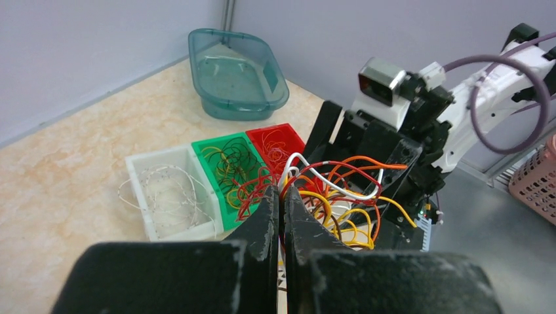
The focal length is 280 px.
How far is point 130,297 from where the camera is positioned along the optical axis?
0.098 feet

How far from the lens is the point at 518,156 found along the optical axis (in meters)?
0.84

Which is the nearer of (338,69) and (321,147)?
(321,147)

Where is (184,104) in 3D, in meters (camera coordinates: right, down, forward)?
(-0.258, -0.137, 0.743)

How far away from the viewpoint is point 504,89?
1.348 feet

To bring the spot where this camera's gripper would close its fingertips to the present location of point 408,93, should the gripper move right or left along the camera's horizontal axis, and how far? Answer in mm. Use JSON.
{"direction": "right", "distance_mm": 124}

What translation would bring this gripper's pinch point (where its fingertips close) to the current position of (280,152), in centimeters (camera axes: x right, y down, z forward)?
(-0.4, -2.9, 49.9)

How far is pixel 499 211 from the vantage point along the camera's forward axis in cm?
80.1

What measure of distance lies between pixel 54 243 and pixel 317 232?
53.7 centimetres

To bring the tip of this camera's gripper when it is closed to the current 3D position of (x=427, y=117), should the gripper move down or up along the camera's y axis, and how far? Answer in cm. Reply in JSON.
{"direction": "up", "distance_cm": 6.7}

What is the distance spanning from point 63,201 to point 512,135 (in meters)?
1.11

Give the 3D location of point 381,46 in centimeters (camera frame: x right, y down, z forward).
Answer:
(29.6, -33.1, 83.9)

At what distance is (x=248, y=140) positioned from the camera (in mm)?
609

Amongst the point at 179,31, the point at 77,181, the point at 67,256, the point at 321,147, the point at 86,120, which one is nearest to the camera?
the point at 321,147

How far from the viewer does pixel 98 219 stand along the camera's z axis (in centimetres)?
49.3

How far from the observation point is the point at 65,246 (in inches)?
17.76

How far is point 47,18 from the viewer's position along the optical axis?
51.6cm

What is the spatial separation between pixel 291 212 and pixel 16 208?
22.82 inches

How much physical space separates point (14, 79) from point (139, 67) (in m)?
0.29

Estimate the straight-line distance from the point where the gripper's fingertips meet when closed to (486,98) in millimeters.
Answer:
413

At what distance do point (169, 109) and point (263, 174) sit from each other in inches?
12.89

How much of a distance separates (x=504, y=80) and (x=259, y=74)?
0.67 m

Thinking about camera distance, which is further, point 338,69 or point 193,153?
point 338,69

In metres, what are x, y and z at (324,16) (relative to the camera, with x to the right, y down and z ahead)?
(0.129, -0.432, 0.862)

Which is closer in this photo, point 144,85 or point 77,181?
point 77,181

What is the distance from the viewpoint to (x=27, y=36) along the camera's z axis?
19.81 inches

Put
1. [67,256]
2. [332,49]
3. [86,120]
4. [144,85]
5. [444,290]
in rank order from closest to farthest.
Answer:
[444,290]
[67,256]
[86,120]
[144,85]
[332,49]
